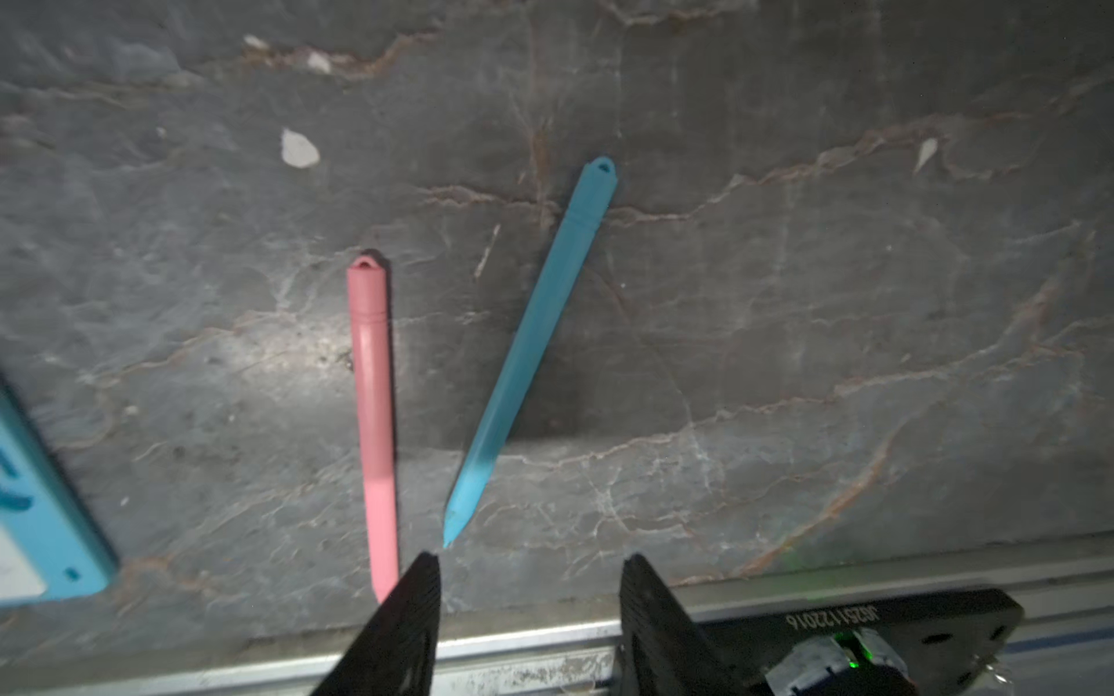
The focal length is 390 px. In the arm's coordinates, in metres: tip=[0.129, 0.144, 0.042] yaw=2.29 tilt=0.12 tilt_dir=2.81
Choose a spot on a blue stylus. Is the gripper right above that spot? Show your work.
Blue stylus: at (597, 182)
Where the gripper would land: (532, 468)
Offset right in the picture ≈ 0.016 m
Offset up in the picture ≈ 0.082 m
Picture right, in the arm's axes = (cos(yaw), sin(yaw)) = (cos(2.29), sin(2.29)) = (-0.659, 0.752)
Picture up, in the arm's axes = (-sin(yaw), cos(yaw)) = (-0.752, -0.659)
Move = offset right × picture right + offset up × picture up = 0.016 × (-0.659, 0.752) + 0.082 × (-0.752, -0.659) = (-0.072, -0.042) m
Target = tip + move = (0.129, 0.144) + (-0.072, -0.042) = (0.057, 0.102) m
Distance to move = √((-0.072)² + (-0.042)²) = 0.083 m
Lined up (within 0.02 m)? 0.083 ≥ 0.02, so no
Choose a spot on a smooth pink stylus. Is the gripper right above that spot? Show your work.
Smooth pink stylus: at (365, 271)
Where the gripper would land: (532, 468)
Offset right in the picture ≈ -0.040 m
Offset up in the picture ≈ 0.063 m
Picture right, in the arm's axes = (cos(yaw), sin(yaw)) = (cos(2.29), sin(2.29)) = (-0.659, 0.752)
Picture up, in the arm's axes = (-sin(yaw), cos(yaw)) = (-0.752, -0.659)
Move = offset right × picture right + offset up × picture up = -0.040 × (-0.659, 0.752) + 0.063 × (-0.752, -0.659) = (-0.021, -0.072) m
Target = tip + move = (0.129, 0.144) + (-0.021, -0.072) = (0.108, 0.072) m
Distance to move = √((-0.021)² + (-0.072)²) = 0.075 m
Lined up (within 0.02 m)? 0.075 ≥ 0.02, so no
